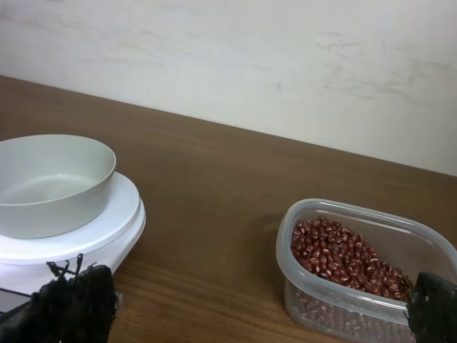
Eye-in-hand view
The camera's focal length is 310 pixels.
Taken left-right from the claw, the bowl at (37,176) is located 23.8 cm left.
The scale at (8,272) sits 25.9 cm from the gripper's fingertips.
The approach-axis offset between the TCP and the bowl at (37,176) is 21.1 cm.
